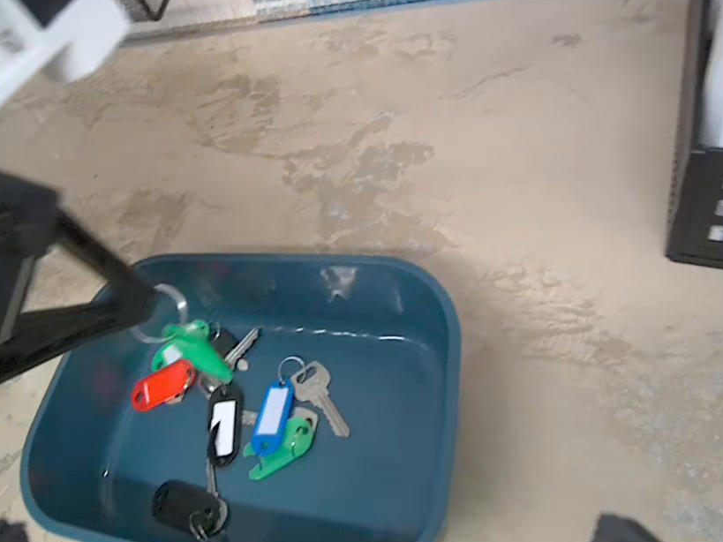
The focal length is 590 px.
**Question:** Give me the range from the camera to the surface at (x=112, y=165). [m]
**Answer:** About 0.582 metres from the camera.

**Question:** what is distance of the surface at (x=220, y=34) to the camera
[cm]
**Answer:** That's 66.6 centimetres.

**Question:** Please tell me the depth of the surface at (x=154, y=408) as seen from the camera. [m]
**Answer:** About 0.412 metres.

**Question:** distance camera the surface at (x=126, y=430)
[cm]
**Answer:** Approximately 40.7 centimetres.

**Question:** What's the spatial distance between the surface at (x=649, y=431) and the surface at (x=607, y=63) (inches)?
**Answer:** Around 11.1 inches, point to point.

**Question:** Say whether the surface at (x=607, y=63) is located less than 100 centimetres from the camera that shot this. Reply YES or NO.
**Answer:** YES

